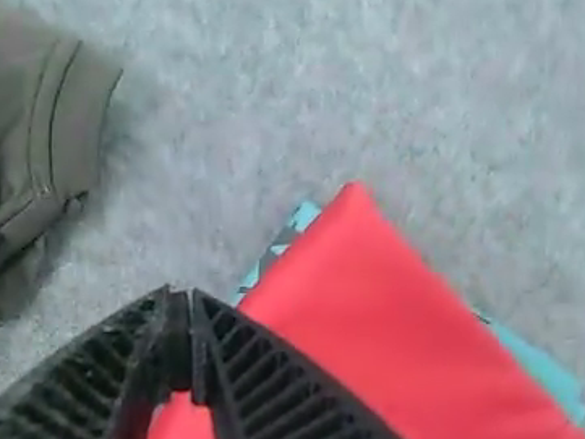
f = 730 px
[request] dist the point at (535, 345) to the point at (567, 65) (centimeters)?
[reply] 14.1 cm.
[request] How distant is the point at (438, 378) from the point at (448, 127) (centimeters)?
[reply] 11.9 cm.
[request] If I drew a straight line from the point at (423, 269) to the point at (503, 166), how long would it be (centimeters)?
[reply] 8.9 cm.
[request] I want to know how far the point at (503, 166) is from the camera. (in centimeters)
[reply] 36.9 cm.
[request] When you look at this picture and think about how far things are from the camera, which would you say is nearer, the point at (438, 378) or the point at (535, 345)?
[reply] The point at (438, 378).
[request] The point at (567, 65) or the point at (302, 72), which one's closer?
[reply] The point at (302, 72).
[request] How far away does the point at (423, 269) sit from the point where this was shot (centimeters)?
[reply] 31.1 cm.
